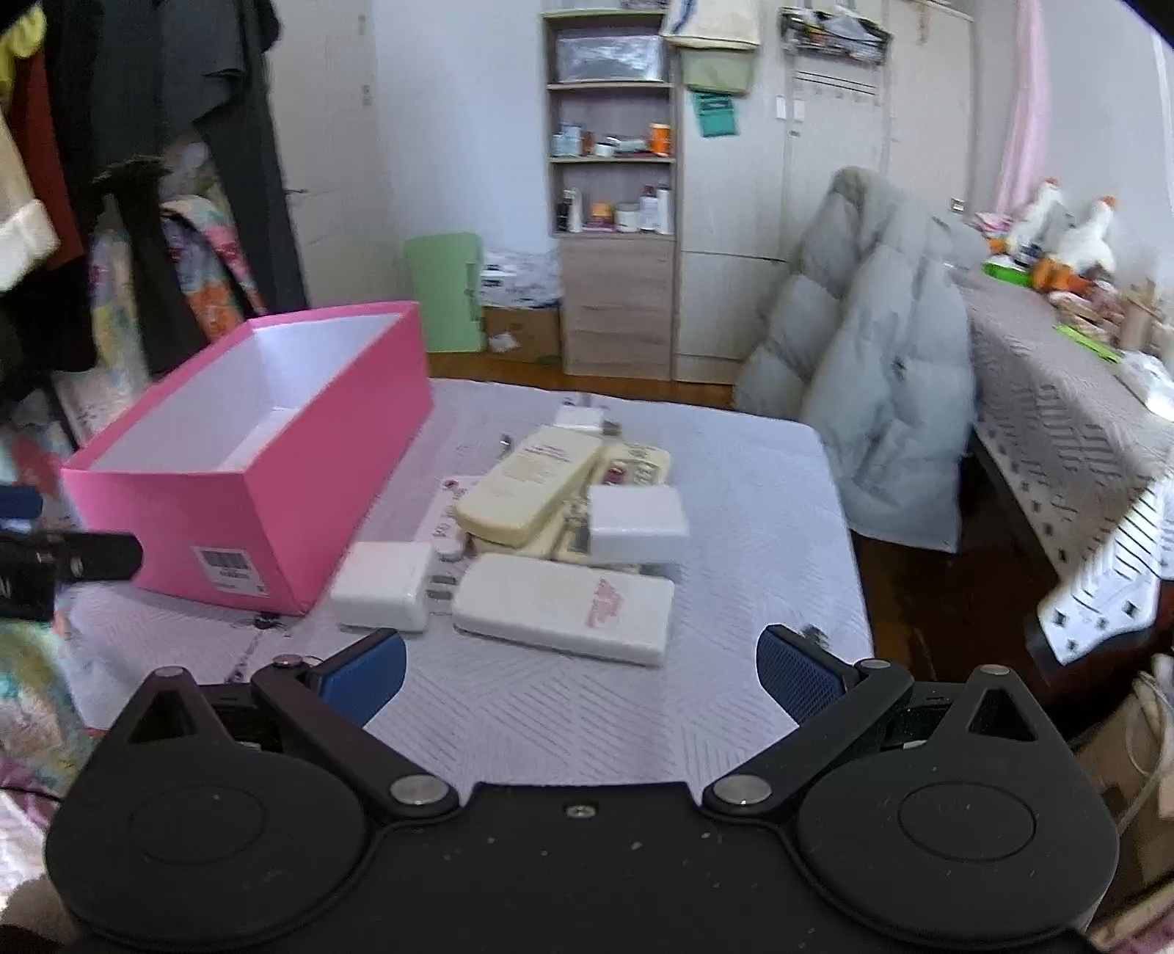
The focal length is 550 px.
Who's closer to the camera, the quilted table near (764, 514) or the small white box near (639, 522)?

small white box

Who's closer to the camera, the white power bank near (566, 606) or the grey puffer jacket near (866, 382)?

white power bank

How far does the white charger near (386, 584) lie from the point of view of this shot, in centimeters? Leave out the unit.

29.1

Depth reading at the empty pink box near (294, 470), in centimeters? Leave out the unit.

28.6

